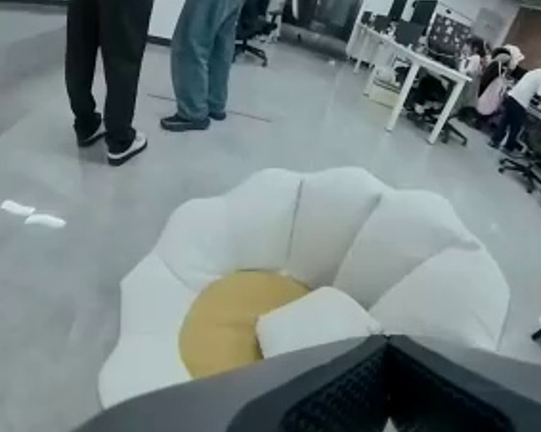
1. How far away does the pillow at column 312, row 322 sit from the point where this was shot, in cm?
56.0 cm
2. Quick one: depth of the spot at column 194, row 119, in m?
1.691 m
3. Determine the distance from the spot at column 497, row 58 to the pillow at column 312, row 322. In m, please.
2.953 m
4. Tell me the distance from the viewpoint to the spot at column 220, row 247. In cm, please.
76.5 cm
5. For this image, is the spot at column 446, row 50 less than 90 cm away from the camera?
no
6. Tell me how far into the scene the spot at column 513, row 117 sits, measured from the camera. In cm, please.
267.1 cm
